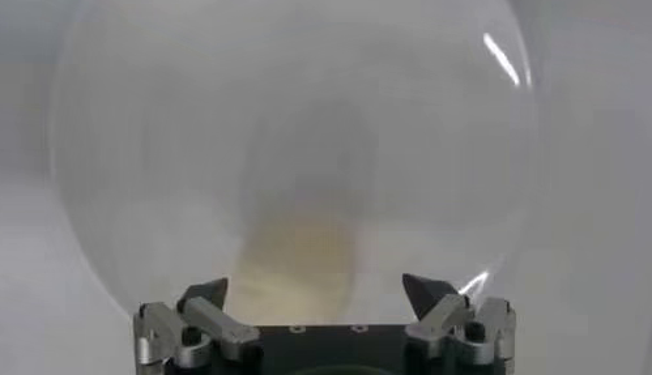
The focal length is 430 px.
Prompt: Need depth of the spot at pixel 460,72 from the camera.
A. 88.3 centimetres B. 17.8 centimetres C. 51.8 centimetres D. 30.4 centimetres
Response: D

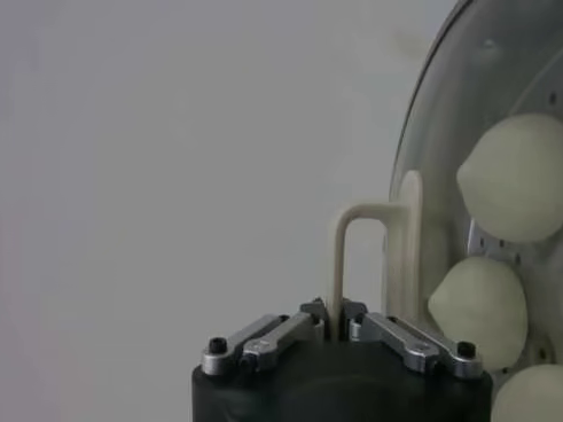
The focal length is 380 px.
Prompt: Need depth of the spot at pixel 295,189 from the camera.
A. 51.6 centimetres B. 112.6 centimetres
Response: A

